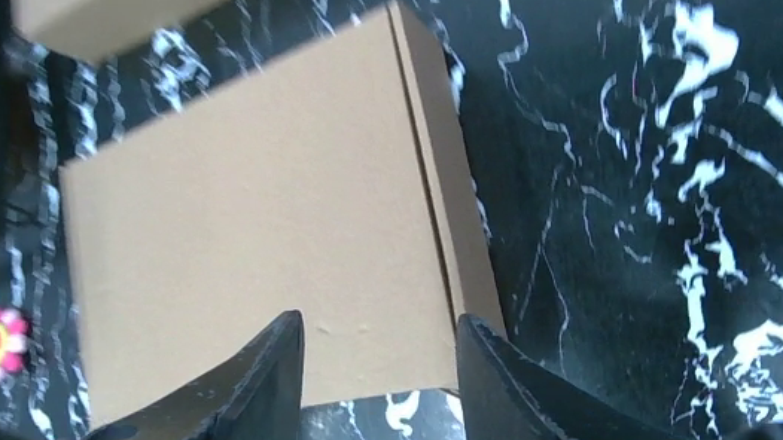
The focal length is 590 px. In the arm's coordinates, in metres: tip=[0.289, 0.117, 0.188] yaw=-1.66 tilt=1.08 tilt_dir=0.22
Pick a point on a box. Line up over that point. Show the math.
Box: at (308, 186)
Going straight down, the gripper lands at: (547, 324)
Error right in the picture: about -0.101 m
Error up in the picture: about 0.071 m
Picture right, in the arm's axes = (cos(yaw), sin(yaw)) = (cos(-1.66), sin(-1.66)) = (-0.089, -0.996)
Picture up, in the arm's axes = (-sin(yaw), cos(yaw)) = (0.996, -0.089)
Move = error right * picture right + error up * picture up = -0.101 * (-0.089, -0.996) + 0.071 * (0.996, -0.089) = (0.080, 0.094) m
Goal = tip + move = (0.289, 0.117) + (0.080, 0.094) = (0.369, 0.211) m
Length of the move = sqrt(0.080^2 + 0.094^2) = 0.123 m
Lined up before moving (within 0.02 m)? 0.123 >= 0.02, so no
